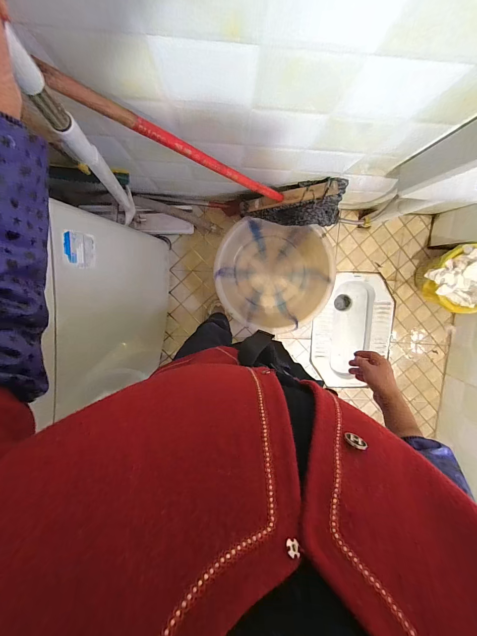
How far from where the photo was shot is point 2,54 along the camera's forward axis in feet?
0.663

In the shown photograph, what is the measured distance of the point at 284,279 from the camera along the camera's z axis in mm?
1279

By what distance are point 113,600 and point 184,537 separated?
38 millimetres

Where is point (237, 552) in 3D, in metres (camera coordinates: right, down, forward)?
(-0.001, 0.127, 0.153)

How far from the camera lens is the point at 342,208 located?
1.207 m

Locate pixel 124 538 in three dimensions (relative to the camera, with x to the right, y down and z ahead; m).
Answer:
(-0.059, 0.114, 0.146)

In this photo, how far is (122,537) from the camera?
0.147 metres

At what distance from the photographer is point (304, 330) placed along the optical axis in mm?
1318

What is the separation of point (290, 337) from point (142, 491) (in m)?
1.202

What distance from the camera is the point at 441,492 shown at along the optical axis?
8.25 inches

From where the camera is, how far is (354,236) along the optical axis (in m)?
1.256

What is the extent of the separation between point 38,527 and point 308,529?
0.473 ft

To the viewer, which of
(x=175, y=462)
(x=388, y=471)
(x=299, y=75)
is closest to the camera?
(x=175, y=462)

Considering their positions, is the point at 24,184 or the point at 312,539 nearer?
the point at 312,539

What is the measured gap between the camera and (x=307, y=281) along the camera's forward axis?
1.271m

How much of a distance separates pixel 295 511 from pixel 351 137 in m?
0.698

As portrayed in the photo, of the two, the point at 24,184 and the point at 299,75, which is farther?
the point at 299,75

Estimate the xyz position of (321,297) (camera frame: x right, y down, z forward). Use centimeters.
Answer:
(35.2, -8.6, 119.3)

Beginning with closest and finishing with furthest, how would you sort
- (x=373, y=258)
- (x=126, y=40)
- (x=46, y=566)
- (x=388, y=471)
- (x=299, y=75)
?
(x=46, y=566)
(x=388, y=471)
(x=126, y=40)
(x=299, y=75)
(x=373, y=258)

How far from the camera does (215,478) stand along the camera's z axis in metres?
0.178

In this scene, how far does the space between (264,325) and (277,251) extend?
33.2 cm

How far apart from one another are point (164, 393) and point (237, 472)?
8.2 centimetres
